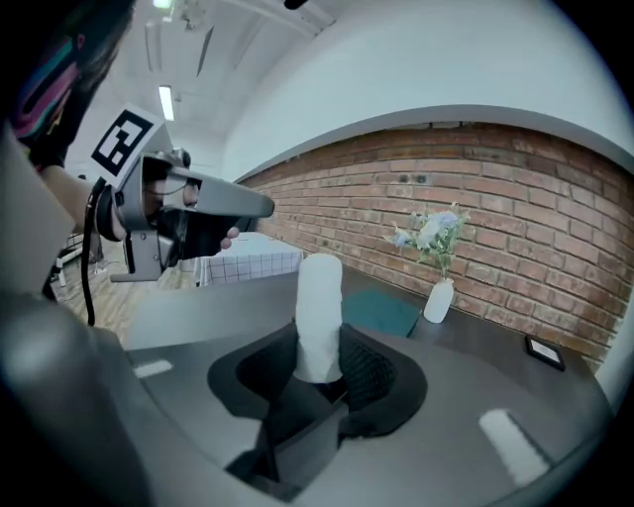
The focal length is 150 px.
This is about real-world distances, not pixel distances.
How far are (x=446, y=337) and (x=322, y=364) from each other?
0.384 metres

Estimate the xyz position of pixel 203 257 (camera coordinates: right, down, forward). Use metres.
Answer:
(-0.526, 0.035, 0.583)

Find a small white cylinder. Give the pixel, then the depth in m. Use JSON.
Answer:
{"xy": [319, 302], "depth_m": 0.100}

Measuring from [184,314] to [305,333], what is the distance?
12.93 inches

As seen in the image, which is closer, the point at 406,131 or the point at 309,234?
the point at 406,131

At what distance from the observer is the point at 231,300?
33.5 centimetres

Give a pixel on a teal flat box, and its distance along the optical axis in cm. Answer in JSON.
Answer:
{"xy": [381, 310], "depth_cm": 27.0}

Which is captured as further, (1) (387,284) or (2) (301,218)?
(2) (301,218)

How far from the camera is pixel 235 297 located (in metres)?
0.353

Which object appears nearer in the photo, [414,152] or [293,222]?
[414,152]

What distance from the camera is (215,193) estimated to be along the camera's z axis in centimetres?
10.9

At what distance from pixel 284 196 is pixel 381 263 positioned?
898 mm

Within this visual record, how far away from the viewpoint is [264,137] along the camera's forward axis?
1147mm

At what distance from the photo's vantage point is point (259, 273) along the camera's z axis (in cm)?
78.8

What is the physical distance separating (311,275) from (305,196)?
36.27 inches

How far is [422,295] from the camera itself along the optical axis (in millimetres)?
482

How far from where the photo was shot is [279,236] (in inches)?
47.34

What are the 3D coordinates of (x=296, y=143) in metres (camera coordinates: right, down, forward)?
(-0.134, -0.645, 0.783)

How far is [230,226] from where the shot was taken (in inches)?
6.02
